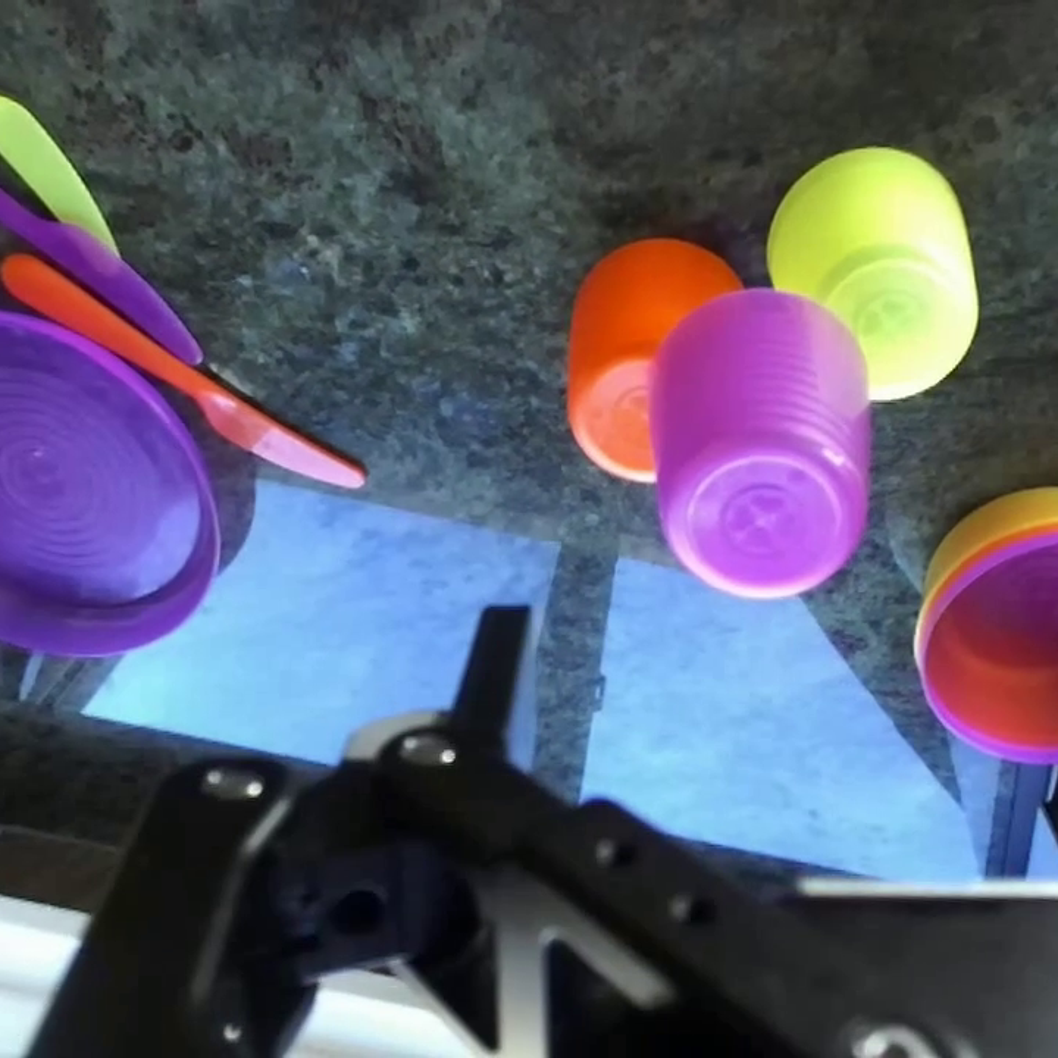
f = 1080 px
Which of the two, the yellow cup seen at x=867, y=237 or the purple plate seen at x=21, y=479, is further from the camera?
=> purple plate
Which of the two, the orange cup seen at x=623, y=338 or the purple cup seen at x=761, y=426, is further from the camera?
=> orange cup
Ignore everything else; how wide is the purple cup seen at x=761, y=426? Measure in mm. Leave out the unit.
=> 63
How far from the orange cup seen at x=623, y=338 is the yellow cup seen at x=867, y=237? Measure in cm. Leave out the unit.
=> 8.7
